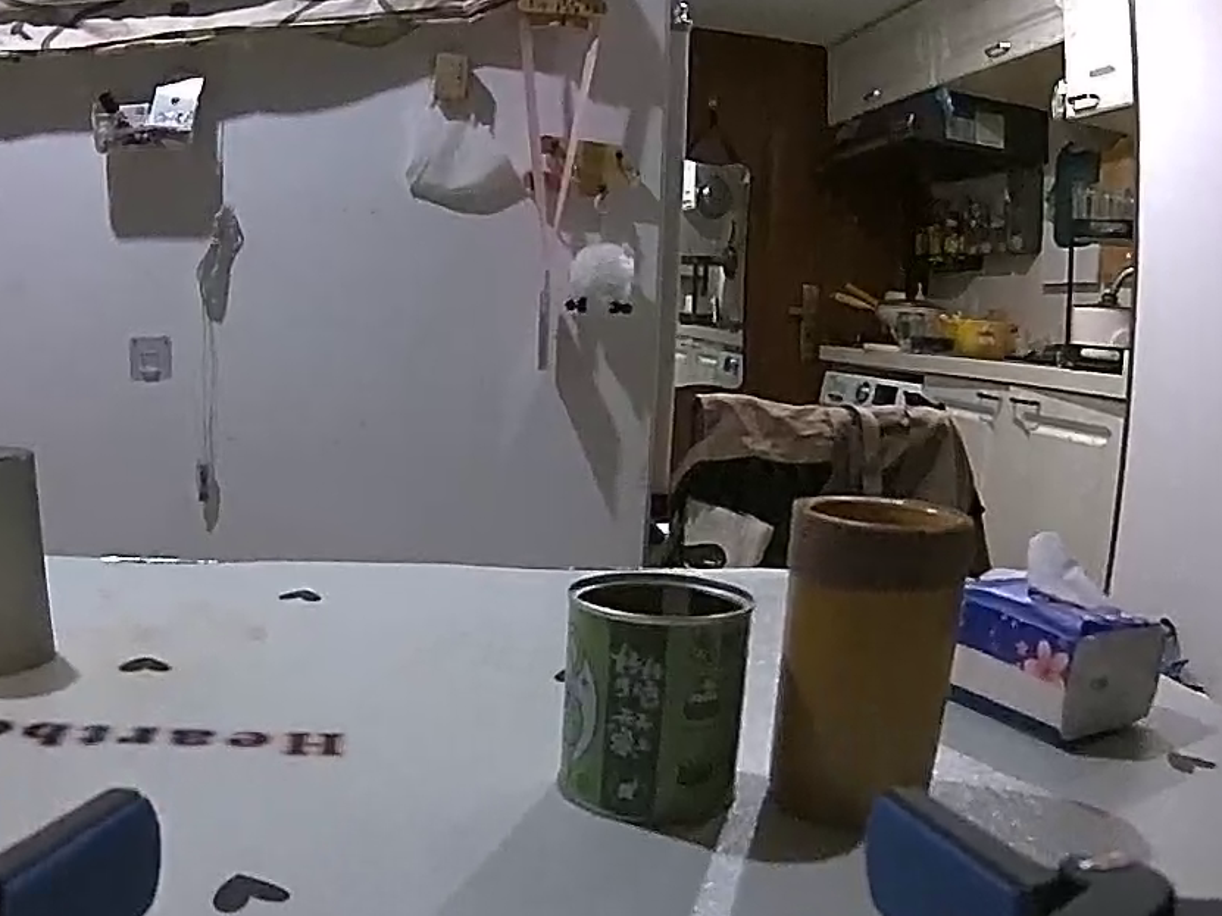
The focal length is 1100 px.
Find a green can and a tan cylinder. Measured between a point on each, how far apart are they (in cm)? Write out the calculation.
Green can: pixel (658, 650), depth ~ 39.5 cm
Tan cylinder: pixel (878, 571), depth ~ 38.5 cm
Gap in the image plane ~ 8.5 cm
Depth gap = 39.5 - 38.5 = 1.0 cm
Total distance = sqrt(gap in the image plane**2 + depth gap**2) = sqrt(8.5**2 + 1.0**2) = 8.6 cm
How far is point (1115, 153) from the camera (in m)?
2.292
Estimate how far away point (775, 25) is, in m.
3.237
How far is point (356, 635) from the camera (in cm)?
63.7
